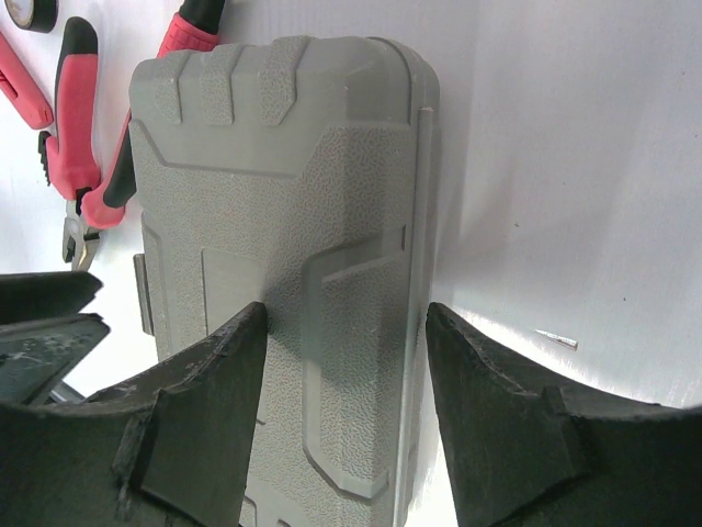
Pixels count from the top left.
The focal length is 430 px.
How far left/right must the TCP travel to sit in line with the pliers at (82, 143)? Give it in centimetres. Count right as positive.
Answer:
-15.7
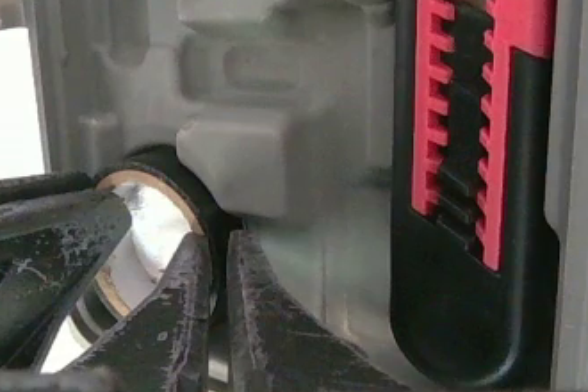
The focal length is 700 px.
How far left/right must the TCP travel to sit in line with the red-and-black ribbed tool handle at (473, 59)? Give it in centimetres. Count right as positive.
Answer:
3.9
